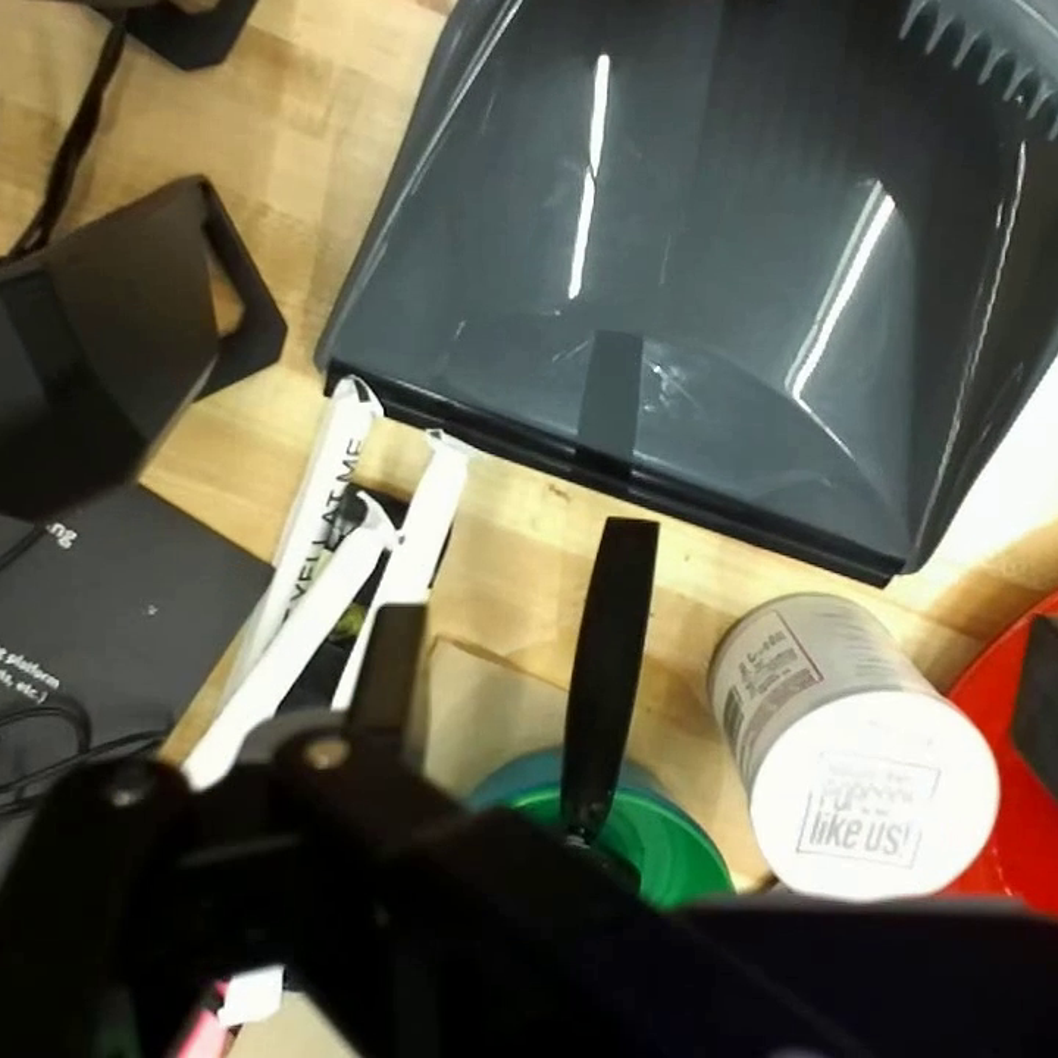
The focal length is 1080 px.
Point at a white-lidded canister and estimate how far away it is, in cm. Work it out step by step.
Position in the image: (858, 792)
Edges: (741, 784), (960, 709)
Size in pixels = sqrt((960 - 741)**2 + (784 - 709)**2) = 231 px
Actual size ~ 7.1 cm
Distance from the camera = focal length * actual size / size in pixels = 1080 * 7.1 / 231 = 33.2 cm
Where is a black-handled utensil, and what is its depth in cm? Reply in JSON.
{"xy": [612, 663], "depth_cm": 33.4}
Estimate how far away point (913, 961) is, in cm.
8.7
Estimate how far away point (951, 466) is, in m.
0.388
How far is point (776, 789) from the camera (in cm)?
33.9
